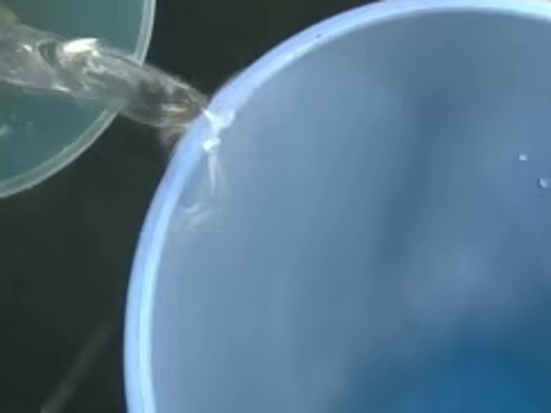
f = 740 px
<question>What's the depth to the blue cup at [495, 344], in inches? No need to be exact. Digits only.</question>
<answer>5</answer>
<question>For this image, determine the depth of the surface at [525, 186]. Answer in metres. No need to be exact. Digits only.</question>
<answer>0.10</answer>
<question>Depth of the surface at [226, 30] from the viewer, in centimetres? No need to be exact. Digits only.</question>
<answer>27</answer>
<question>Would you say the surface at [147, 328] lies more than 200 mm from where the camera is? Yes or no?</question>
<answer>No</answer>
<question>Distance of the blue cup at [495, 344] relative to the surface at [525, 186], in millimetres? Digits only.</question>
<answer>31</answer>
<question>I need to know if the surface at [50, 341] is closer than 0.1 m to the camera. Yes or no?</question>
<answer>No</answer>
